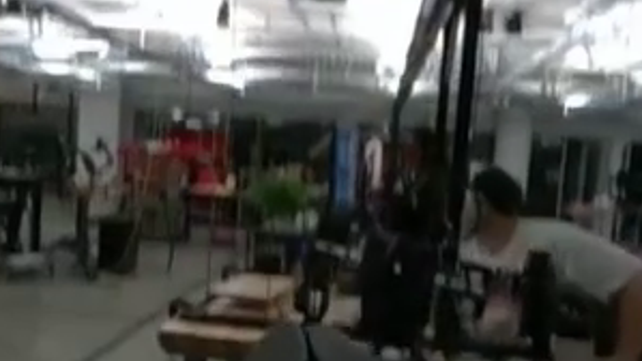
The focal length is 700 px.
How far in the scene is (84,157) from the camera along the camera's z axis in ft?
19.073

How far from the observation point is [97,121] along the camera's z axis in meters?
5.833

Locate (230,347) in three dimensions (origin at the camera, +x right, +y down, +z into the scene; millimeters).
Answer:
(-253, 463, 1889)

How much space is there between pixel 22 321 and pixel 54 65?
2.209 meters

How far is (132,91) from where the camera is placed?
5.789 meters

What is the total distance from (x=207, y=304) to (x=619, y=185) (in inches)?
154.88

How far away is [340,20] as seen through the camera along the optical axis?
18.293ft

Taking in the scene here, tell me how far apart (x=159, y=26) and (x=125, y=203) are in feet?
4.853

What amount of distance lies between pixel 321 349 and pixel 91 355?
446.0cm

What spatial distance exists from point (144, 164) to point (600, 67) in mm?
3576

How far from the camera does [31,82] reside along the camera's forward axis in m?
5.710

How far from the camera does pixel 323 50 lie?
562.8 cm

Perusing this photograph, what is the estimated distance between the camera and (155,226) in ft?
18.932

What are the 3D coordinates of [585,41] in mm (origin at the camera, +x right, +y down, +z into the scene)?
(1903, -993, 5363)

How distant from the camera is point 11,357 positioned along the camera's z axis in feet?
13.082

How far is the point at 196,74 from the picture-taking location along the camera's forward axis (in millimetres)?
5735

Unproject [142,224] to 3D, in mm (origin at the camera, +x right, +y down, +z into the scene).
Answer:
(-1523, 377, 5795)
